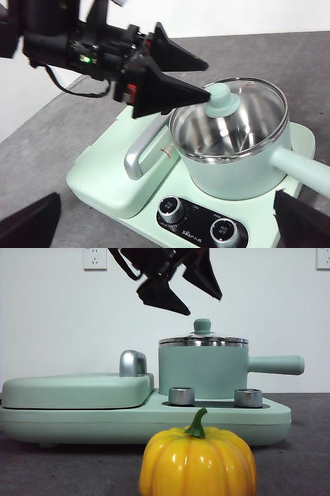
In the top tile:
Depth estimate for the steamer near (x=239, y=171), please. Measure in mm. ~345 mm
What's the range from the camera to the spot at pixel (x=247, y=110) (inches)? ~15.2 in
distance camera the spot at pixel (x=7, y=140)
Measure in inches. ~34.0 in
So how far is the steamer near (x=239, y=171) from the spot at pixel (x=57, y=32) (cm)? ~25.3 cm
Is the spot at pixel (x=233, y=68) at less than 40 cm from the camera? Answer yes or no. no
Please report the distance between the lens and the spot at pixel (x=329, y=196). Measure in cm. ~29.5 cm
